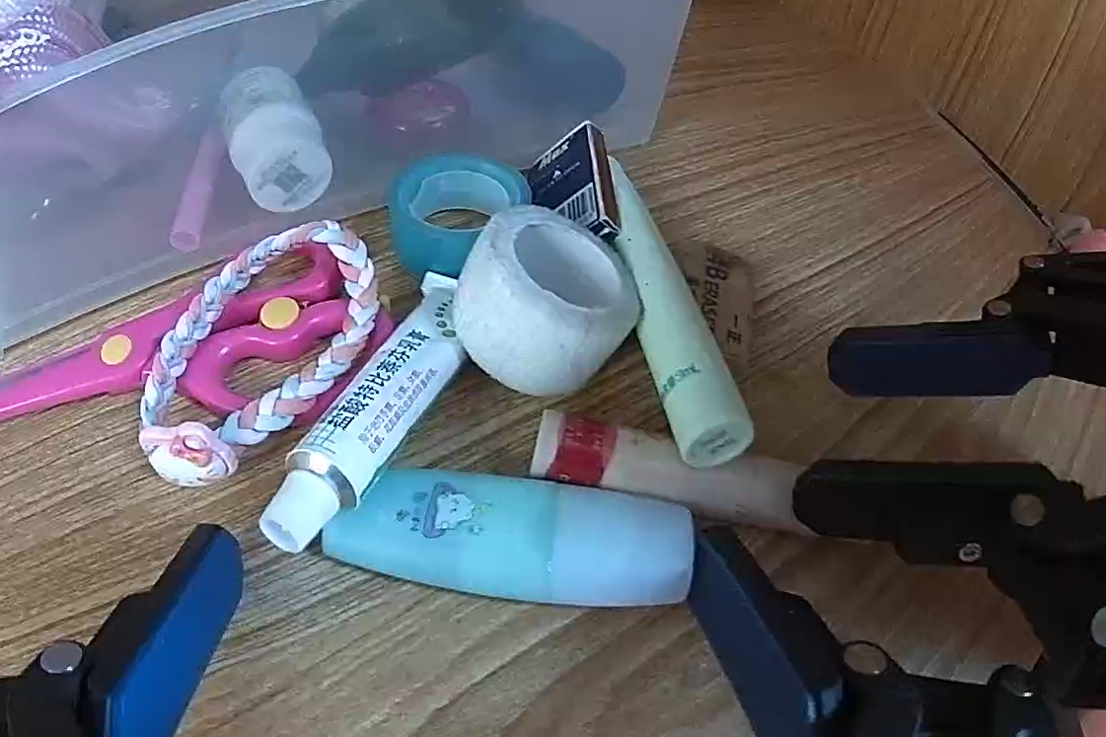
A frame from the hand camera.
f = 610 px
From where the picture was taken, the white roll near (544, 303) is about 11.5 cm away.
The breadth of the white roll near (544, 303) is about 3.6 cm.
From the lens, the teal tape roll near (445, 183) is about 16.8 cm away.
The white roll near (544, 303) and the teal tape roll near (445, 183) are 6.9 cm apart.
